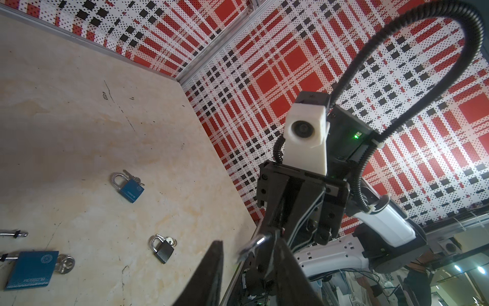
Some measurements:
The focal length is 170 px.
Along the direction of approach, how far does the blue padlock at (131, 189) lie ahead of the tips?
The blue padlock at (131, 189) is 8.9 inches ahead.

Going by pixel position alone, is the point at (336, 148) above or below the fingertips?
The point at (336, 148) appears above the fingertips in the picture.

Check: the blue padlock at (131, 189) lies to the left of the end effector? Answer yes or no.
yes

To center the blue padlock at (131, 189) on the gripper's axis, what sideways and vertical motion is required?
You'd move 9.4 inches to the left and 5.4 inches down.

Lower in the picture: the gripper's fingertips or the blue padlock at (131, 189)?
The gripper's fingertips are lower in the picture.

